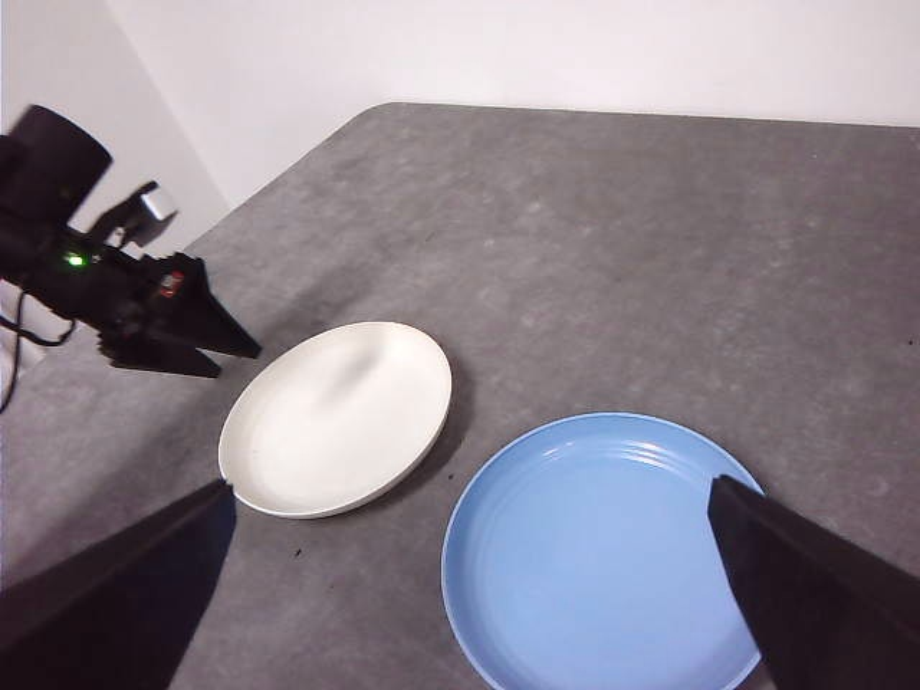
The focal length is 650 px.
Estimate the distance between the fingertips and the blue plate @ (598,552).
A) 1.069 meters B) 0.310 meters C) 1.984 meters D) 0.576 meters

B

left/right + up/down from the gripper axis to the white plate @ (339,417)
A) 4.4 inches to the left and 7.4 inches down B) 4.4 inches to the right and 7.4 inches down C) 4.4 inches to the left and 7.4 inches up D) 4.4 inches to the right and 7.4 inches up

A

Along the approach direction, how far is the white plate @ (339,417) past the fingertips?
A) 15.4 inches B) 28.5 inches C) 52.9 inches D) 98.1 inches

A

